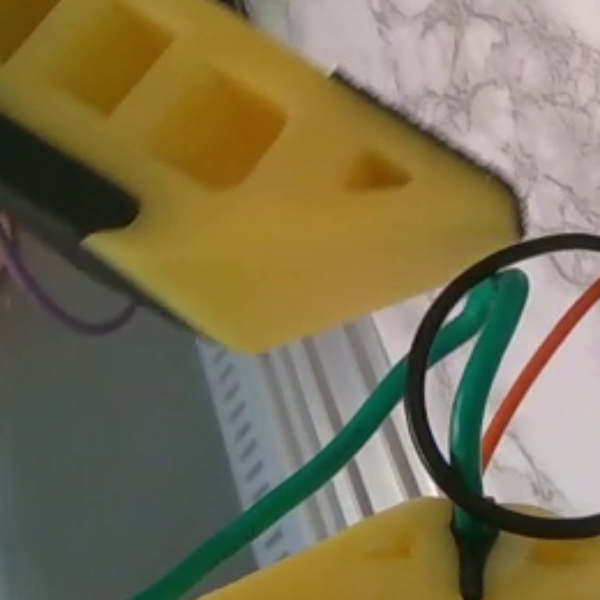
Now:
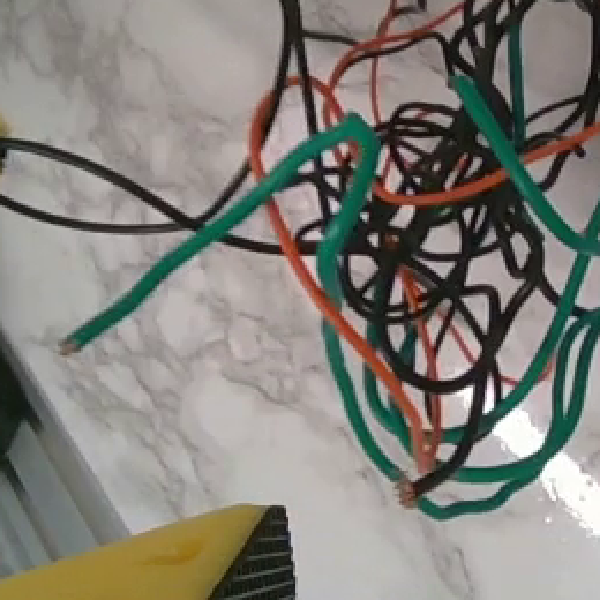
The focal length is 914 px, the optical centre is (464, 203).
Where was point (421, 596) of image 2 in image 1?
out of view
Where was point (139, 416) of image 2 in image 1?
hidden
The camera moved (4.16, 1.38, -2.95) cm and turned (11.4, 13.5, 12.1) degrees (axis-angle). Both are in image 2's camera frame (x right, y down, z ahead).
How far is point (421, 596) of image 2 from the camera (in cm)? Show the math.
In image 1: out of view, so can't triangulate
Estimated depth ≈ 27.3 cm
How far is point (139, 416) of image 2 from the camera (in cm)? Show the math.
In image 1: hidden, so can't triangulate
Estimated depth ≈ 36.1 cm
